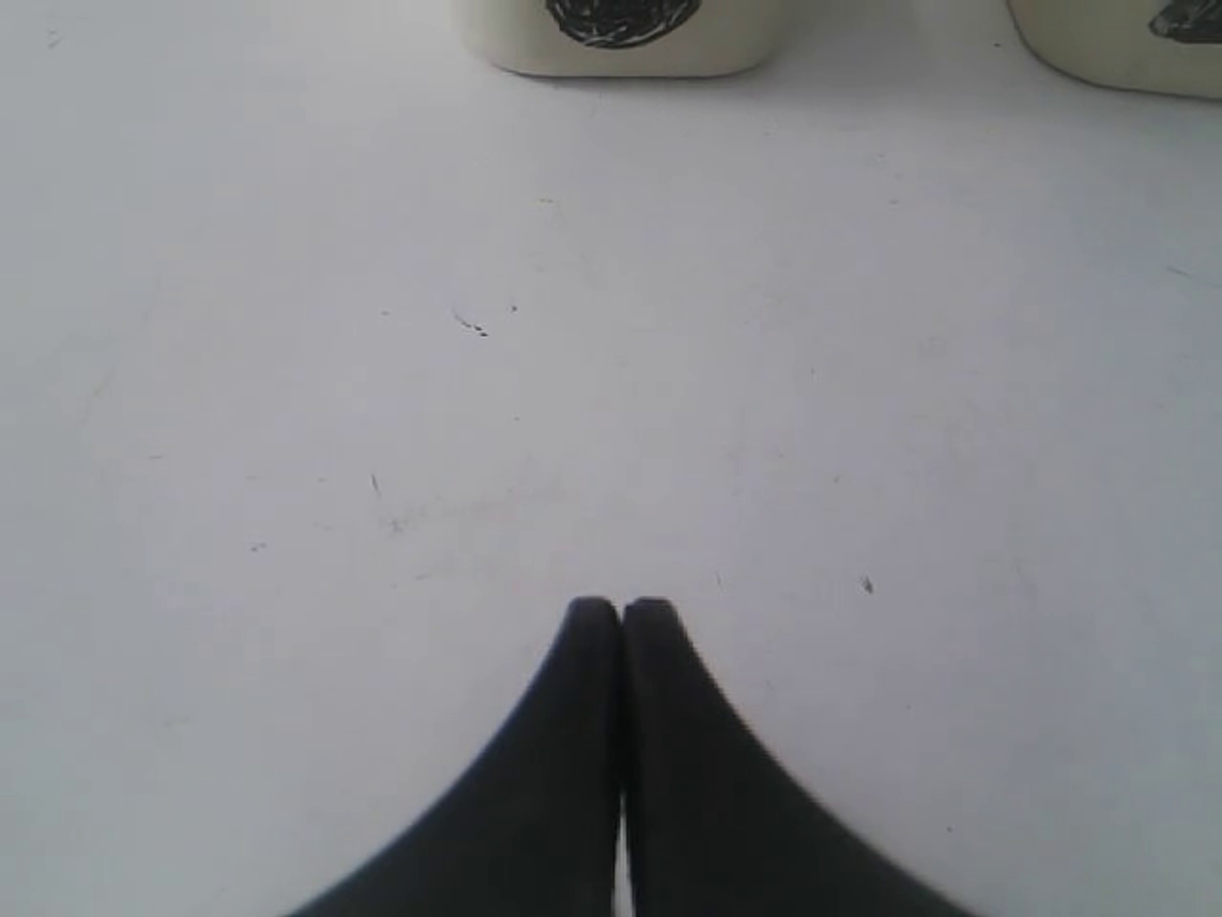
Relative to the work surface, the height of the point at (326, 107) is 0.000 metres.
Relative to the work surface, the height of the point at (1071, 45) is 0.020 metres.
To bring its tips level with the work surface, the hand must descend 0.102 metres.
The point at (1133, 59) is 0.023 metres above the work surface.
